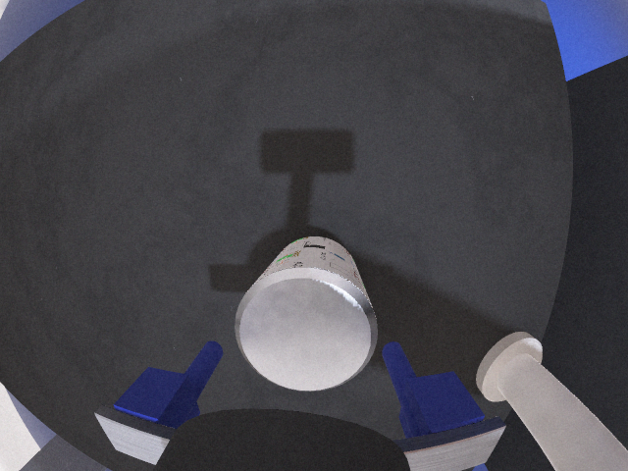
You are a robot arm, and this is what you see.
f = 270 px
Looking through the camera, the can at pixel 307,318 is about 12.5 centimeters away.
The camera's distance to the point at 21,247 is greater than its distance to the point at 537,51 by 7.3 centimeters.
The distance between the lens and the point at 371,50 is 20.4 centimeters.
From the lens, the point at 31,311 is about 27.6 centimeters away.
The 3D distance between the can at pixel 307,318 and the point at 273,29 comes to 25.2 centimeters.
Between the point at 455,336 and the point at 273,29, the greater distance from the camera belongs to the point at 455,336.
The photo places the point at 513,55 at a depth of 19.1 centimeters.
